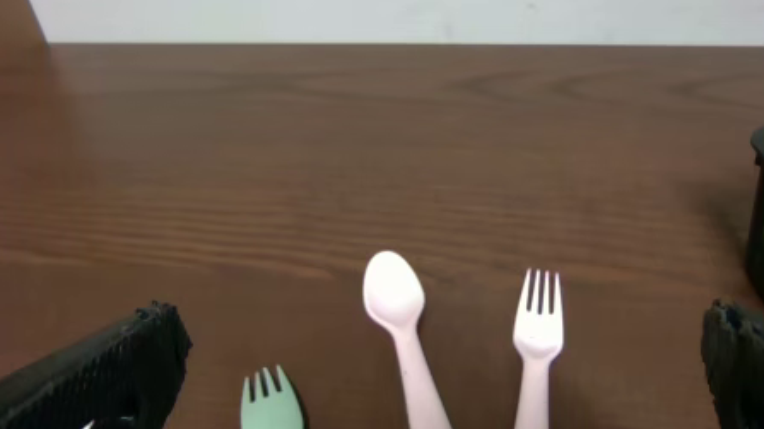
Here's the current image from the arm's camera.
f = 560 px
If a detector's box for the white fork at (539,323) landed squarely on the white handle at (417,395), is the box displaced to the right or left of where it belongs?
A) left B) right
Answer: A
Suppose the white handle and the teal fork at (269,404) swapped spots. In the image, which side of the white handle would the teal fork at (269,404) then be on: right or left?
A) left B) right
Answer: B
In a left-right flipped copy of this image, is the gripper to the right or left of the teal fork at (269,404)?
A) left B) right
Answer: A
